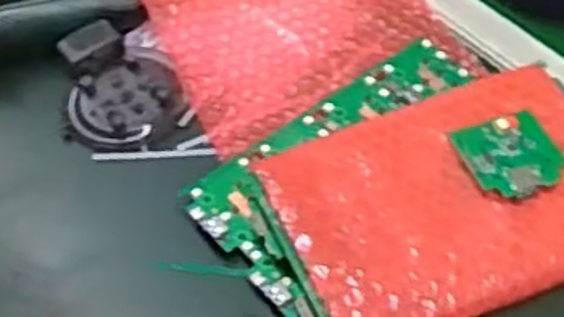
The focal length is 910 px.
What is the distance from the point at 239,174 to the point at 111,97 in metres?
0.124

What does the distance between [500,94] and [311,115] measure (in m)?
0.123

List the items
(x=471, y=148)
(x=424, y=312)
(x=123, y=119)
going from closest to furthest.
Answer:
(x=424, y=312), (x=471, y=148), (x=123, y=119)

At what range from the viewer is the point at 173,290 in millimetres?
579

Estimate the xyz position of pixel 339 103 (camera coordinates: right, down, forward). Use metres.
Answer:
(0.038, -0.037, 0.612)

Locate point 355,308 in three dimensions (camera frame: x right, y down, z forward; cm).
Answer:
(3.9, 8.0, 48.6)

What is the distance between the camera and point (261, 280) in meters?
0.531

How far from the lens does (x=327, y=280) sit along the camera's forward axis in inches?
19.49

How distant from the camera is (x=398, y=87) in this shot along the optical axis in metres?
0.616

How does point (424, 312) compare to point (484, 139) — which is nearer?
point (424, 312)

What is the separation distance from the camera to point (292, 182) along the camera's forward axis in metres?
0.527

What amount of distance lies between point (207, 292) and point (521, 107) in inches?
8.87

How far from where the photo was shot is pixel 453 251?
1.664ft

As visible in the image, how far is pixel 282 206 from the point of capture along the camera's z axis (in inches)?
20.45

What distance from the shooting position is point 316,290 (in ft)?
1.637

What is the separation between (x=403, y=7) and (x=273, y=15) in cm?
9.9

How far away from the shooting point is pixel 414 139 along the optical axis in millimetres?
552

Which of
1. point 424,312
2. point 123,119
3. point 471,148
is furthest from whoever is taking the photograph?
point 123,119

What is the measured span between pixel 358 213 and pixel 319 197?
24 millimetres

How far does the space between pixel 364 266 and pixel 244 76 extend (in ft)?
0.639

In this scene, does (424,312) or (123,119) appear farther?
(123,119)

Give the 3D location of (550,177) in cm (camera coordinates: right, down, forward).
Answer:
(15.7, 1.1, 53.4)

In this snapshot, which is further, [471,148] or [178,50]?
[178,50]
